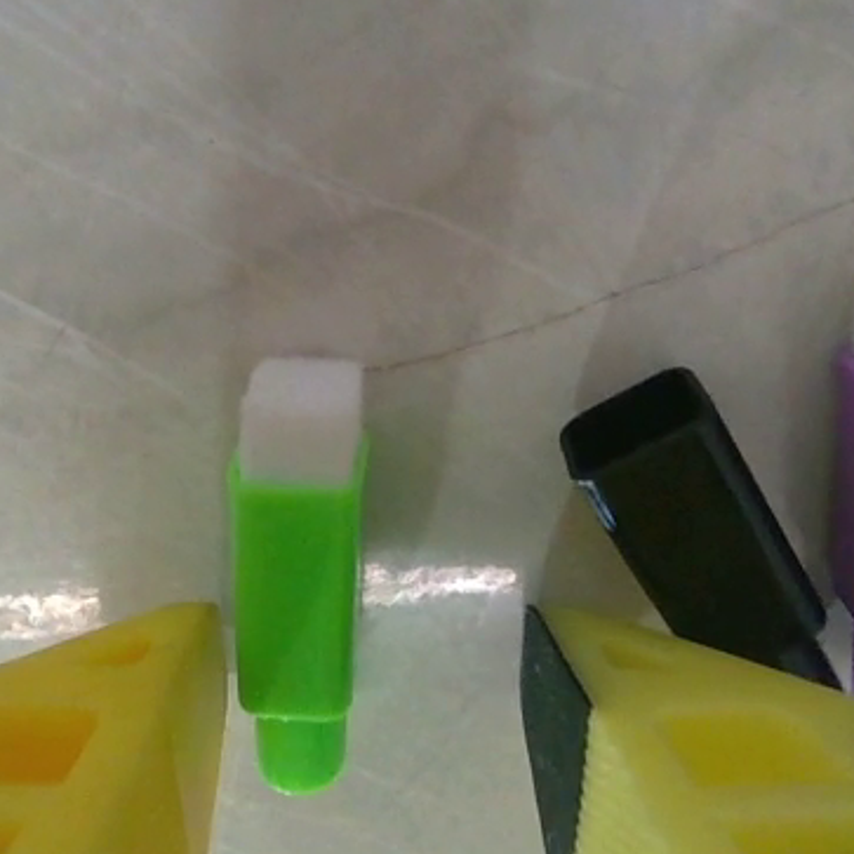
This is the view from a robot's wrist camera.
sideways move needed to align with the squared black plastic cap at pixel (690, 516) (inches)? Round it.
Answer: 1 inch to the right.
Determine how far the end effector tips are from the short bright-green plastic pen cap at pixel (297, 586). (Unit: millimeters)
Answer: 19 millimeters.
